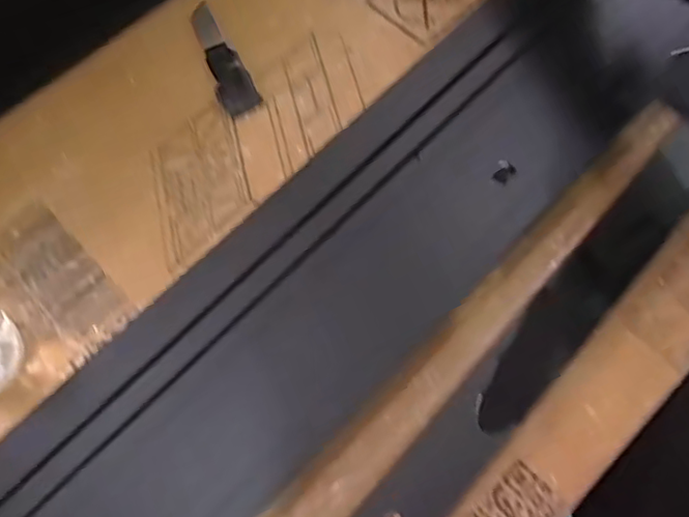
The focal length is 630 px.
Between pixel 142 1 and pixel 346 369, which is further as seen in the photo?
pixel 142 1

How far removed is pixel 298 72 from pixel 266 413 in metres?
0.239

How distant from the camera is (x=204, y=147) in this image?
0.424 m

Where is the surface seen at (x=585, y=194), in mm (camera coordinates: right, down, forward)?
(150, -40, 407)

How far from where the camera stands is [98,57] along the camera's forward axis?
1.486ft

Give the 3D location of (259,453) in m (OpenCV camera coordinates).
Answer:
(-0.048, 0.109, 0.349)

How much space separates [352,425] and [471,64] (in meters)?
0.229

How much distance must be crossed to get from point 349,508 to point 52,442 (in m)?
0.162

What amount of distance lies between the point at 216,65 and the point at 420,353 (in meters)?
0.243

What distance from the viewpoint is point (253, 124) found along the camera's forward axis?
0.431 m

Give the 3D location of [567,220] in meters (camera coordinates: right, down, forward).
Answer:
(0.136, -0.024, 0.399)

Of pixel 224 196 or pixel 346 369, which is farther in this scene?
pixel 224 196

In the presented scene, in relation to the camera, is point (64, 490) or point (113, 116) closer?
point (64, 490)

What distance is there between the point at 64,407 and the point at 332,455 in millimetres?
148

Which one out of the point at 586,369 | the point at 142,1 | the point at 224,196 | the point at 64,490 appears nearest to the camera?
the point at 64,490

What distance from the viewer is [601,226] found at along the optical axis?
0.389 meters

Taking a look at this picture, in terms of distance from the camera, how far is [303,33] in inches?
17.96

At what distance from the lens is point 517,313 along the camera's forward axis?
1.227ft

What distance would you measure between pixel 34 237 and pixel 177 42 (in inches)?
6.85

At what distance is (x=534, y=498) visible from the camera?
1.121 feet

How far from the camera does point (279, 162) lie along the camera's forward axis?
0.421 metres

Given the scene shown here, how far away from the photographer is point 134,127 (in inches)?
16.86

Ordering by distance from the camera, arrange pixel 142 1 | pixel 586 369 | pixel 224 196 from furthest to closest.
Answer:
pixel 142 1, pixel 224 196, pixel 586 369
